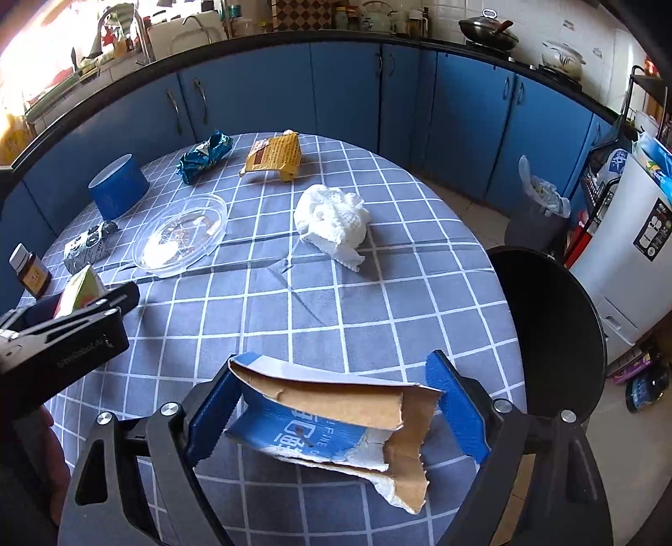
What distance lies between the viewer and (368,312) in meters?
0.14

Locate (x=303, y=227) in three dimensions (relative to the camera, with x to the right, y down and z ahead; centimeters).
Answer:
(-1.9, -3.6, 15.5)

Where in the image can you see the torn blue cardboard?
[336, 424]

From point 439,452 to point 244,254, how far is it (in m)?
0.16

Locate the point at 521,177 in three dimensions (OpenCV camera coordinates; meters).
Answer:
(0.751, -0.438, 0.776)

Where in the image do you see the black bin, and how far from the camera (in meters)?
(550, 318), 0.272 meters

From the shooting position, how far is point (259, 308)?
143 mm

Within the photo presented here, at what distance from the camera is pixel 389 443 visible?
8.6cm

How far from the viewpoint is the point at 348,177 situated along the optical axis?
220 mm

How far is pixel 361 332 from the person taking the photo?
13.2cm

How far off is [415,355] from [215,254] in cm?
14.6

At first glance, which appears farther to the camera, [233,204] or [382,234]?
[233,204]

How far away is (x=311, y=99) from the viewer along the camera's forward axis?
0.61m

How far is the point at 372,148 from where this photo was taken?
98.2 centimetres

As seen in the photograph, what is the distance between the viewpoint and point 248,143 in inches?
11.45

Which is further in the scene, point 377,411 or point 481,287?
point 481,287

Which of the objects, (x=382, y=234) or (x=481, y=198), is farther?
(x=481, y=198)

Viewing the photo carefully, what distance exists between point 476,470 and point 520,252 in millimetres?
263

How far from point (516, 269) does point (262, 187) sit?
30.9cm
